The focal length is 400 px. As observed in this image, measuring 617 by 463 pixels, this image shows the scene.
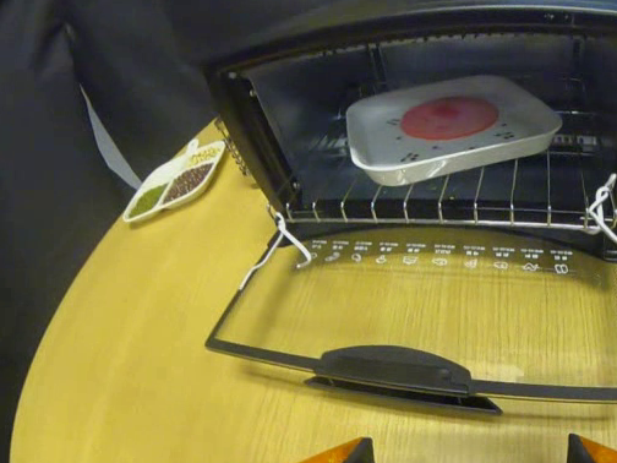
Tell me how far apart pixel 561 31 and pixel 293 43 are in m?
0.130

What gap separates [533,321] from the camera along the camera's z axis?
0.195m

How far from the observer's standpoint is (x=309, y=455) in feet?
0.600

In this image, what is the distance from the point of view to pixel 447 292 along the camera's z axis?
23.6 centimetres

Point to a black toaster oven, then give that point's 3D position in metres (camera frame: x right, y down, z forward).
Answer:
[490,120], at (0.126, -0.099, 0.262)

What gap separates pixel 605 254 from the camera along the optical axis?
0.588 ft

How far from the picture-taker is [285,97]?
275 millimetres

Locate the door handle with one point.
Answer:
(398,370)

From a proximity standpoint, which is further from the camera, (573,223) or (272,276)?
(272,276)

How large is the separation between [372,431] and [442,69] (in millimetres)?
417

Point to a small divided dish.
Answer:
(176, 180)

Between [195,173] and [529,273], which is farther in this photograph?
[195,173]

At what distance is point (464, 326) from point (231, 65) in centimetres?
22.6

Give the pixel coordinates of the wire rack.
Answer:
[441, 199]

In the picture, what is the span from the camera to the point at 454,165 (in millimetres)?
249

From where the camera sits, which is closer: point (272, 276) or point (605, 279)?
point (605, 279)

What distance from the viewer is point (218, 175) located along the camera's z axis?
19.44 inches

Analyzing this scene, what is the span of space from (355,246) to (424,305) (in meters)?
0.086

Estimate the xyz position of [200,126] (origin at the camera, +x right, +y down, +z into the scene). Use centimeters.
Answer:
(-27.6, -27.6, 87.1)

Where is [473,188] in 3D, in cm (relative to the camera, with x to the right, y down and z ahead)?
(11.2, -3.7, 25.6)

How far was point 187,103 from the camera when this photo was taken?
0.838 m
